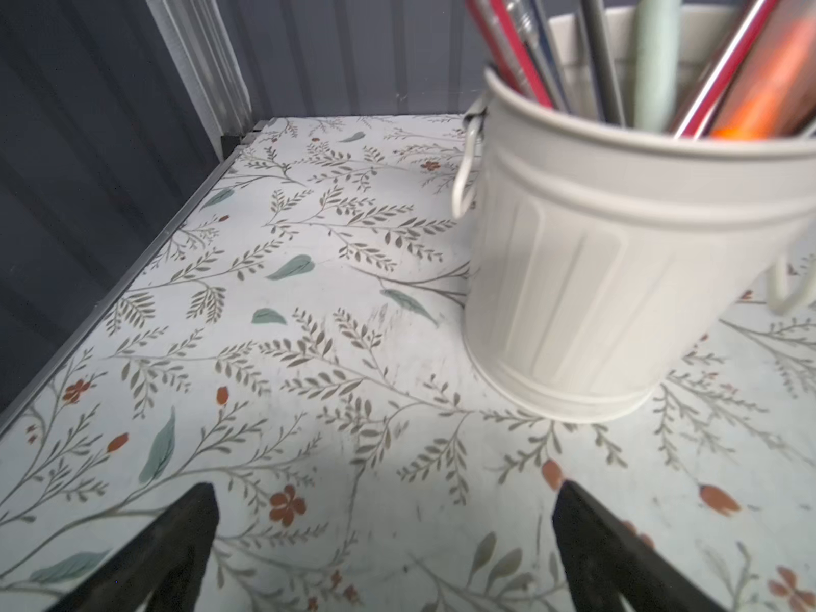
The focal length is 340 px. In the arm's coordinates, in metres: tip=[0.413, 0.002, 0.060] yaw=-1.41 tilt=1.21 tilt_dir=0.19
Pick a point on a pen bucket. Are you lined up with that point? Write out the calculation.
Pen bucket: at (609, 265)
Where the gripper would land, going straight down: (396, 537)
Error right in the image ≈ 0.064 m
Error up in the image ≈ 0.040 m
Image right, in the arm's axes = (cos(yaw), sin(yaw)) = (cos(-1.41), sin(-1.41)) = (0.160, -0.987)
Image up, in the arm's axes = (-sin(yaw), cos(yaw)) = (0.987, 0.160)
Move = error right × image right + error up × image up = 0.064 × (0.160, -0.987) + 0.040 × (0.987, 0.160) = (0.050, -0.057) m
Goal = tip + move = (0.413, 0.002) + (0.050, -0.057) = (0.463, -0.055) m
Distance to move = √(0.050² + (-0.057)²) = 0.076 m
Lined up (within 0.02 m)? 0.076 ≥ 0.02, so no
